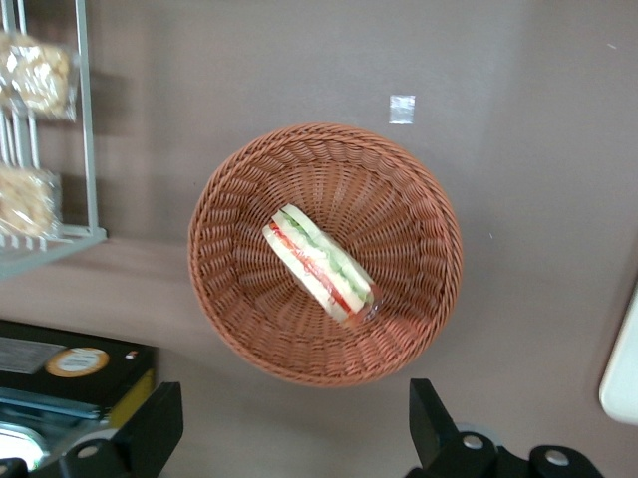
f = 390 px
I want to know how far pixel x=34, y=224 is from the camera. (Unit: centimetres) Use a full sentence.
Looking through the camera, pixel x=34, y=224 is about 36.7 centimetres away.

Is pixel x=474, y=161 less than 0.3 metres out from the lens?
Nope.

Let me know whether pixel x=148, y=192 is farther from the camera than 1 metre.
Nope.

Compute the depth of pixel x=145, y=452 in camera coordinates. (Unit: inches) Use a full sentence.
Pixel x=145, y=452 appears at a camera distance of 4.5 inches.

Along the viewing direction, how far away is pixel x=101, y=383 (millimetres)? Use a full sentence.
The depth of pixel x=101, y=383 is 427 millimetres.

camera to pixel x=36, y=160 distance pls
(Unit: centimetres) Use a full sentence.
In camera coordinates, pixel x=36, y=160 has a depth of 46.5 centimetres.

